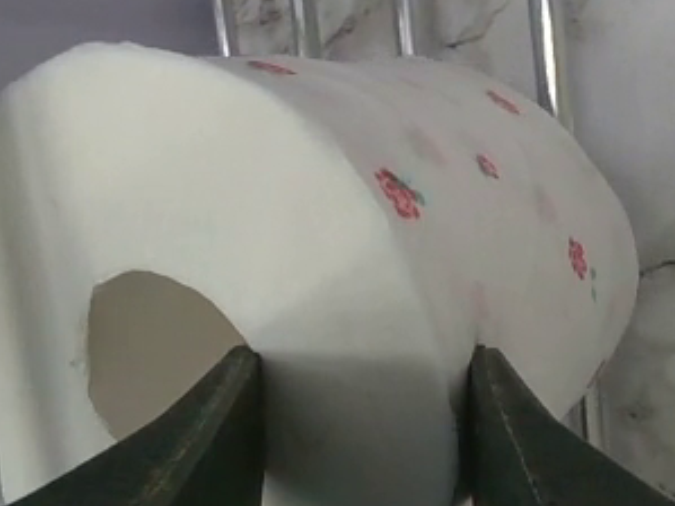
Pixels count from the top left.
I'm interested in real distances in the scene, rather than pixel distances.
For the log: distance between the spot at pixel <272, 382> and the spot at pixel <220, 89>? 4 centimetres
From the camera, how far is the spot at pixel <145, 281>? 15 centimetres
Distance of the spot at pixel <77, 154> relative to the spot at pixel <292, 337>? 5 centimetres
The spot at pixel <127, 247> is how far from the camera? 14 centimetres
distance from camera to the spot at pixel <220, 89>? 13 centimetres
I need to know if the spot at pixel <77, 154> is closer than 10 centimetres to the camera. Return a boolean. False
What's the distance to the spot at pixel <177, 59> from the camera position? 13 centimetres
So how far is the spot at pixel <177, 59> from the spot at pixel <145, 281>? 4 centimetres
